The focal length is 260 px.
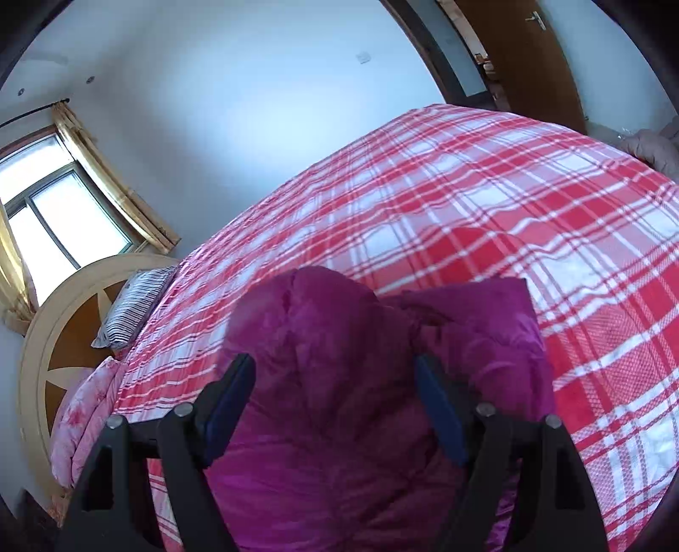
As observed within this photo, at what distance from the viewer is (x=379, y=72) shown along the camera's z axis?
1.506 m

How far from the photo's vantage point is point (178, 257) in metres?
2.035

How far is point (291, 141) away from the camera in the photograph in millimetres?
1857

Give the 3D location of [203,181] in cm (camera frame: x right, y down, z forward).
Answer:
(-114.1, -97.6, 201.5)

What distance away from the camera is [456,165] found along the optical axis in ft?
1.286

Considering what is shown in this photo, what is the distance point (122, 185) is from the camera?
140.1cm

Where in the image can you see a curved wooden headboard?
(51, 323)

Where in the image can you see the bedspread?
(488, 191)

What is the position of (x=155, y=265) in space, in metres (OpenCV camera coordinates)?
(-1.281, -0.183, 1.606)

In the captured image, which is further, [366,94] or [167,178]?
[167,178]

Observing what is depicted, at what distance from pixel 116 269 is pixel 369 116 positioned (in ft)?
7.130

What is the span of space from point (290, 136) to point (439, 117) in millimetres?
1512

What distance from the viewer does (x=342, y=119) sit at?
1.754m

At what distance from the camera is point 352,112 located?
1.718m

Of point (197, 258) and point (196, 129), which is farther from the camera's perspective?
point (196, 129)

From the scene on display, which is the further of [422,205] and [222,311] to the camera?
[222,311]

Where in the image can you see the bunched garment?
[331, 382]

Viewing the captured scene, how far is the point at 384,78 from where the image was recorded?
1.538 meters

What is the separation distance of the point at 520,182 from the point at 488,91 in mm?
3806

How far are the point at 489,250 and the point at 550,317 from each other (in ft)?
0.346
